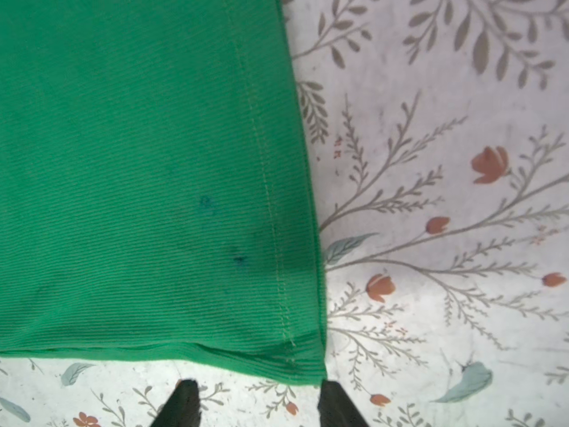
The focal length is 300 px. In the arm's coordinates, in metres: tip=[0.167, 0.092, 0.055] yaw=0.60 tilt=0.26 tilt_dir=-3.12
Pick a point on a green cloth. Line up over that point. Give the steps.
Green cloth: pixel (74, 200)
Where the gripper would land: (277, 317)
Gap right in the picture ≈ -0.090 m
Gap up in the picture ≈ 0.047 m
Picture right, in the arm's axes = (cos(yaw), sin(yaw)) = (cos(0.60), sin(0.60)) = (0.825, 0.565)
Picture up, in the arm's axes = (-sin(yaw), cos(yaw)) = (-0.565, 0.825)
Move = gap right × picture right + gap up × picture up = -0.090 × (0.825, 0.565) + 0.047 × (-0.565, 0.825) = (-0.101, -0.012) m
New position = tip + move = (0.167, 0.092) + (-0.101, -0.012) = (0.066, 0.080) m
Length of the move = √((-0.101)² + (-0.012)²) = 0.102 m
Already lined up (within 0.02 m)? 0.102 ≥ 0.02, so no
